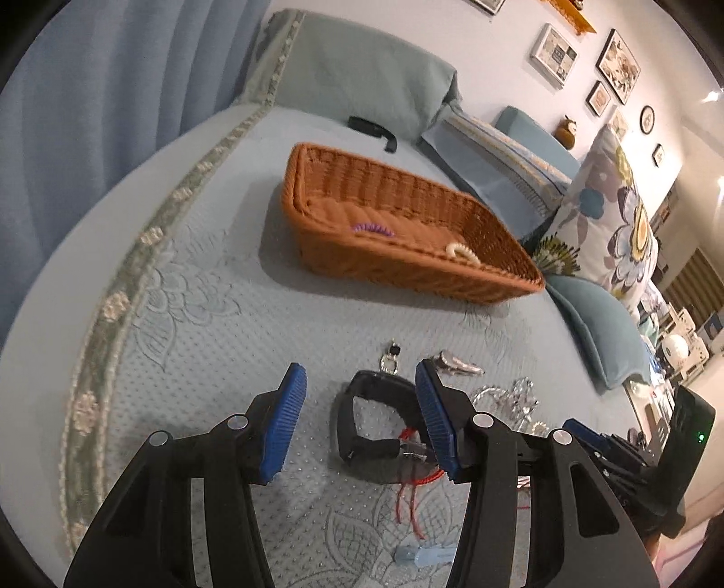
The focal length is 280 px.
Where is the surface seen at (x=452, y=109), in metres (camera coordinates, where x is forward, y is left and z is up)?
(0.929, -0.381, 0.800)

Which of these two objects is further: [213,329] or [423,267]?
[423,267]

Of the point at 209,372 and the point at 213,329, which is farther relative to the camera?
the point at 213,329

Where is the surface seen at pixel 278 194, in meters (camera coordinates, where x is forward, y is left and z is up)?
(0.309, 0.101, 0.127)

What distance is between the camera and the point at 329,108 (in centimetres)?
86.6

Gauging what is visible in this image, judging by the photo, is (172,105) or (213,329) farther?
(172,105)

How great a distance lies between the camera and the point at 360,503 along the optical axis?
12.7cm

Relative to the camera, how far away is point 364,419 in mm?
165

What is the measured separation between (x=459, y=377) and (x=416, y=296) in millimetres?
89

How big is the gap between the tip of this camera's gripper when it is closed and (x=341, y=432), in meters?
0.041

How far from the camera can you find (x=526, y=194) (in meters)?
0.557

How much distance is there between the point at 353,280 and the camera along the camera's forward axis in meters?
0.247

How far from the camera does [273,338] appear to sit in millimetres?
181

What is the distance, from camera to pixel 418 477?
13.9cm

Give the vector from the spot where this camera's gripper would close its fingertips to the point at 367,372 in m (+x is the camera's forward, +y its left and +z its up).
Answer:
(0.037, -0.004, -0.010)

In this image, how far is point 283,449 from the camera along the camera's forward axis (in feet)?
0.256

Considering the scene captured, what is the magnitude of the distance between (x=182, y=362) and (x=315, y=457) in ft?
0.327

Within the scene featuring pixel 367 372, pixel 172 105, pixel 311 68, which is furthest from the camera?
pixel 311 68

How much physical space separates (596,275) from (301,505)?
0.659 meters

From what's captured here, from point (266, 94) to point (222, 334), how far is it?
39.83 inches

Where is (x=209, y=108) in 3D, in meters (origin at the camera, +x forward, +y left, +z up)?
(0.583, 0.445, 0.558)

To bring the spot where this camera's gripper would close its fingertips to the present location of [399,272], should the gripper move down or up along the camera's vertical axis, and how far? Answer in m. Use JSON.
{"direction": "up", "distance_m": 0.057}

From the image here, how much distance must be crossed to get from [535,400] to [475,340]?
0.094 meters

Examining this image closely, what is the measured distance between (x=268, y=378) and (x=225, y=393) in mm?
29

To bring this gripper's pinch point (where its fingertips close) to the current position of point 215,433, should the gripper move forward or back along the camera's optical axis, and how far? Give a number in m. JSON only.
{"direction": "back", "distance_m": 0.064}

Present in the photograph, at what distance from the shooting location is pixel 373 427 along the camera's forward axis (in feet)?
0.535

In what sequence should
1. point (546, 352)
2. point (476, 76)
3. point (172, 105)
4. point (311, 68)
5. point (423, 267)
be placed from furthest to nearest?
point (476, 76)
point (311, 68)
point (172, 105)
point (546, 352)
point (423, 267)
